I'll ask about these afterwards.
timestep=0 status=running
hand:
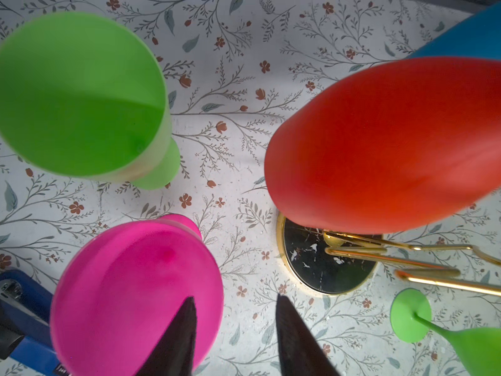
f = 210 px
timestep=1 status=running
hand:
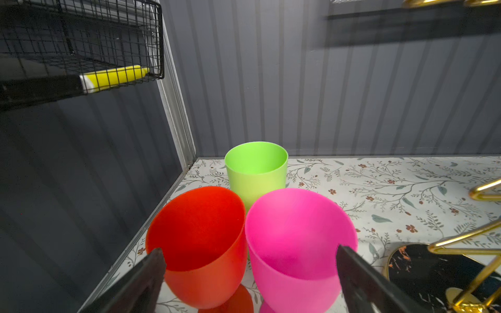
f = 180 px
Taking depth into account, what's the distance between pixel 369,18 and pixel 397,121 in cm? 26.9 cm.
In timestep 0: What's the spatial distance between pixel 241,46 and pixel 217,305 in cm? 31.1 cm.
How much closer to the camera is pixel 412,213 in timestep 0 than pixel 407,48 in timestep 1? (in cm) 33.7 cm.
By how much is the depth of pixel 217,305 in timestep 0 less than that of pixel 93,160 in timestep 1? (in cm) 18.7 cm.
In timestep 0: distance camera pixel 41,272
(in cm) 22.5 cm.
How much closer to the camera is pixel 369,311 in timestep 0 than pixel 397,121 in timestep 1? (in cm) 17.1 cm.
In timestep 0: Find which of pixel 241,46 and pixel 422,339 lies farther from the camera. Pixel 422,339.
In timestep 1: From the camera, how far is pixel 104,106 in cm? 33.6 cm.
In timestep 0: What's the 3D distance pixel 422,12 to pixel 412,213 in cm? 48.8 cm.
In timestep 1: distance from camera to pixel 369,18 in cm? 40.4 cm.
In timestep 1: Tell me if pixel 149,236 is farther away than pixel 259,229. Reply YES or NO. NO.
